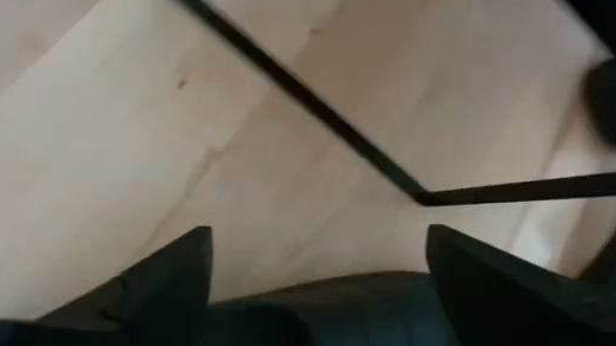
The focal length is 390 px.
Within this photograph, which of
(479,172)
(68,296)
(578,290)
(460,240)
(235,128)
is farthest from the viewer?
(479,172)

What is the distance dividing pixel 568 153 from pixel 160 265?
331 millimetres

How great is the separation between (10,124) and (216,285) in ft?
0.391

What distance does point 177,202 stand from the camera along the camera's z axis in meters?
0.187

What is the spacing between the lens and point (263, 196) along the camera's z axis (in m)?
0.205

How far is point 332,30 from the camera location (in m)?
0.235

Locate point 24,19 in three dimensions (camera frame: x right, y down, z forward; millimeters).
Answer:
(-130, -70, 168)

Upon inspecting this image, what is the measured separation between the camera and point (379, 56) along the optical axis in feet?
0.811

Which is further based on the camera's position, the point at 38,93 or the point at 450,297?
the point at 38,93

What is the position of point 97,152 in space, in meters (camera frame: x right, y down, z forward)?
(-0.098, -0.010, 0.174)

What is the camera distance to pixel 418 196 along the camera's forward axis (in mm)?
247

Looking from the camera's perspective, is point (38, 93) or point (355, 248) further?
point (355, 248)

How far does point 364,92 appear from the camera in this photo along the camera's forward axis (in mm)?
240

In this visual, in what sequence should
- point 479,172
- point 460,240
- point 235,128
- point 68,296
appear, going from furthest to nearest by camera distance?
1. point 479,172
2. point 235,128
3. point 68,296
4. point 460,240

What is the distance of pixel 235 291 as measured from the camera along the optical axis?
0.637ft

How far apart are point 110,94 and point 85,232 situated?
0.215 feet

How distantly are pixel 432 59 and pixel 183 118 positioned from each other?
0.563ft

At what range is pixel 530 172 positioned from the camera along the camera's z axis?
291 mm

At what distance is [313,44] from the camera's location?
0.229 meters

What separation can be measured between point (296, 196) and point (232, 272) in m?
0.053

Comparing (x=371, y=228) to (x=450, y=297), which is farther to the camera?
(x=371, y=228)

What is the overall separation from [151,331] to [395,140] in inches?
7.97

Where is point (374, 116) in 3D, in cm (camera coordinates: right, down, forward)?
(4.0, -3.5, 24.1)
